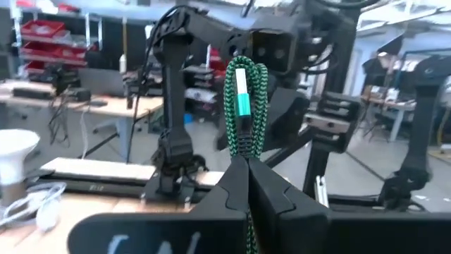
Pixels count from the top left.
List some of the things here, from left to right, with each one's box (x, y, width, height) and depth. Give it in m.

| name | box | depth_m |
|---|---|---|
| white cable | [0, 183, 66, 48] | 0.480 |
| wooden desk | [0, 158, 223, 96] | 0.512 |
| wooden desk | [0, 80, 163, 80] | 1.751 |
| white lamp | [0, 129, 40, 78] | 0.430 |
| red storage bin | [21, 20, 44, 18] | 3.881 |
| red storage bin | [21, 42, 37, 16] | 3.884 |
| red storage bin | [56, 46, 30, 16] | 3.949 |
| laptop | [78, 68, 47, 29] | 2.049 |
| wooden desk | [362, 95, 54, 47] | 3.994 |

